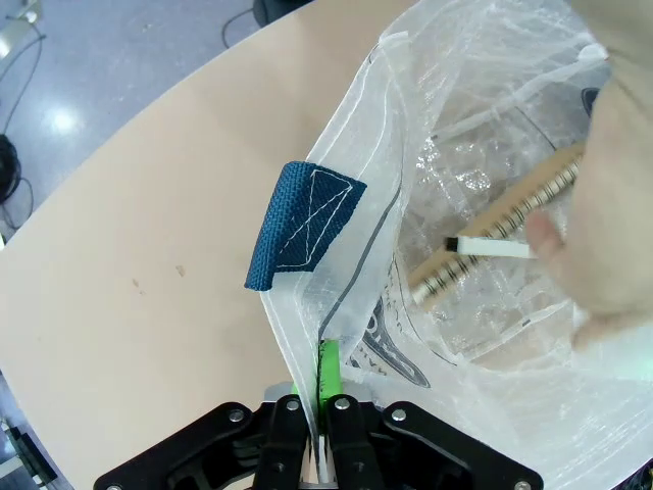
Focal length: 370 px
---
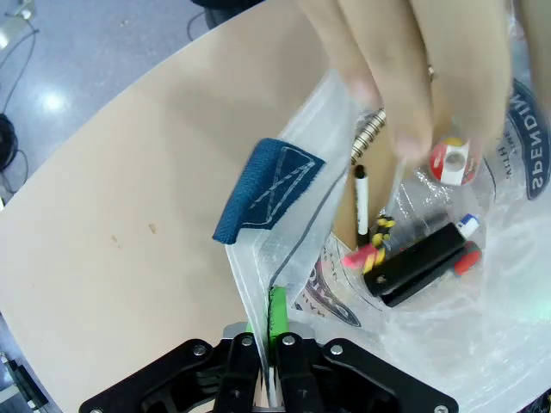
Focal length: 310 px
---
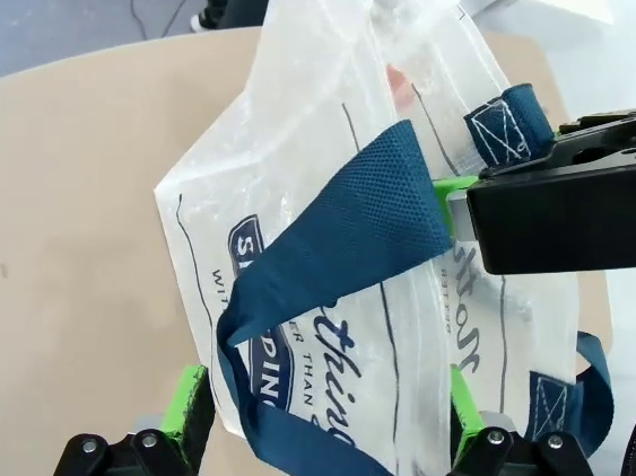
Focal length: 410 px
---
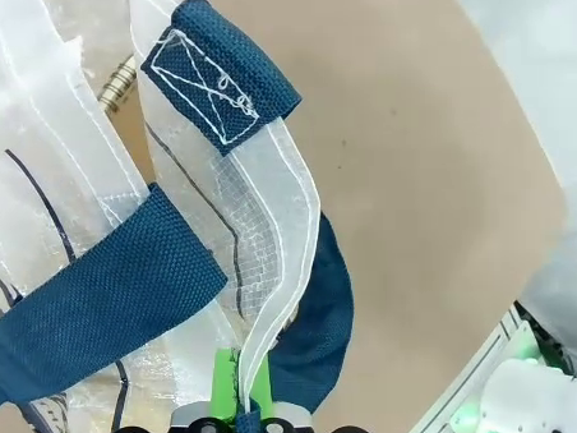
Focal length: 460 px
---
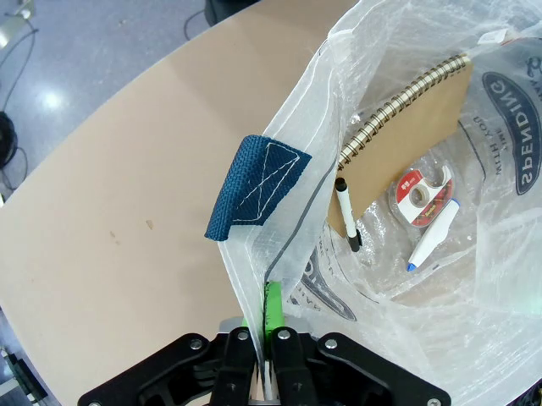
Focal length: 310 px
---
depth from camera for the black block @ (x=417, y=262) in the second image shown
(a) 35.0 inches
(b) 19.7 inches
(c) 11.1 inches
(c)
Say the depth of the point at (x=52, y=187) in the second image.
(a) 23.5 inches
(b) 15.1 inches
(b)
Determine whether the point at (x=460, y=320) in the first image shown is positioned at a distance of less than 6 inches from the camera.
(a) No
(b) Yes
(a)
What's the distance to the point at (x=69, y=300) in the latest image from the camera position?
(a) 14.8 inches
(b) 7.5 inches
(a)
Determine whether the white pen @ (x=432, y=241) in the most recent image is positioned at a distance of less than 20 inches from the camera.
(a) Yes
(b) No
(a)
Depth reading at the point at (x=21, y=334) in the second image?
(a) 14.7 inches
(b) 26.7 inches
(a)
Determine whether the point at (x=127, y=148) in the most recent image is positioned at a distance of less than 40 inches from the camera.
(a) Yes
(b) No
(a)
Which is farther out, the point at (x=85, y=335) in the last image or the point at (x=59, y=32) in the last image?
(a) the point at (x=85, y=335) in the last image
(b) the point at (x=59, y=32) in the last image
(b)
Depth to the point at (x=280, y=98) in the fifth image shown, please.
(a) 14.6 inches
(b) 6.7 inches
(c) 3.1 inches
(a)
